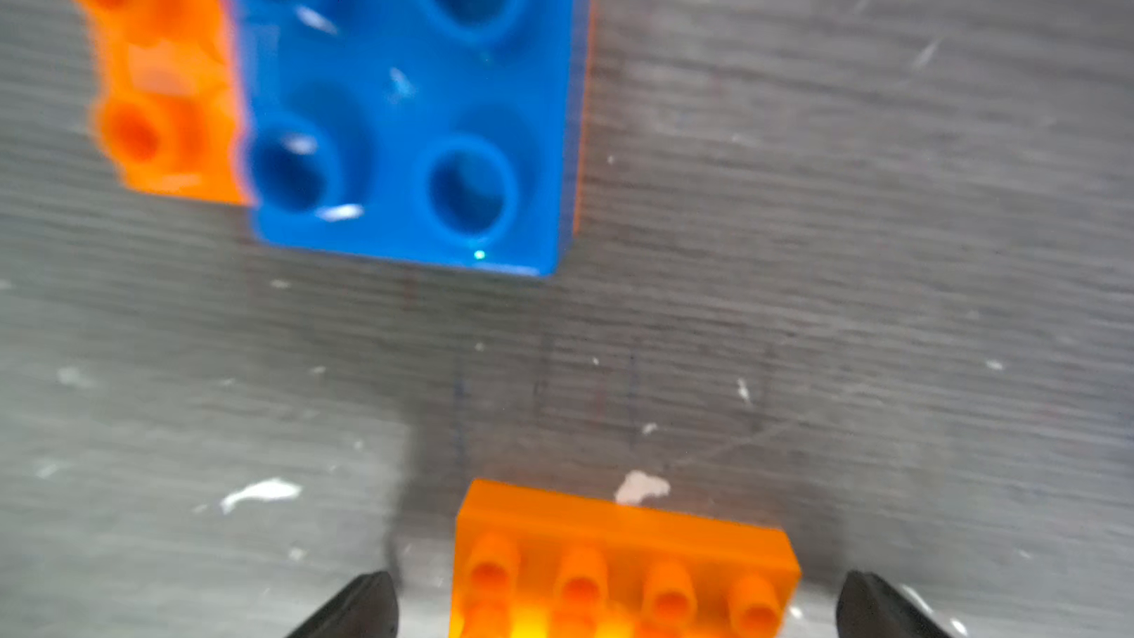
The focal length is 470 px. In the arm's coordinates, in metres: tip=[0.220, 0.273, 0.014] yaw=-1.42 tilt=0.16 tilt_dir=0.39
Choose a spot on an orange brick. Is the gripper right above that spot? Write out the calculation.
Orange brick: pixel (623, 604)
Spot straight below the gripper: (638, 595)
Error right in the picture ≈ -0.003 m
Error up in the picture ≈ 0.007 m
Picture right, in the arm's axes = (cos(yaw), sin(yaw)) = (cos(-1.42), sin(-1.42)) = (0.150, -0.989)
Picture up, in the arm's axes = (-sin(yaw), cos(yaw)) = (0.989, 0.150)
Move = error right × picture right + error up × picture up = -0.003 × (0.150, -0.989) + 0.007 × (0.989, 0.150) = (0.006, 0.004) m
Target = tip + move = (0.220, 0.273) + (0.006, 0.004) = (0.226, 0.277) m
Distance to move = √(0.006² + 0.004²) = 0.007 m
Lined up (within 0.02 m)? 0.007 < 0.02, so yes
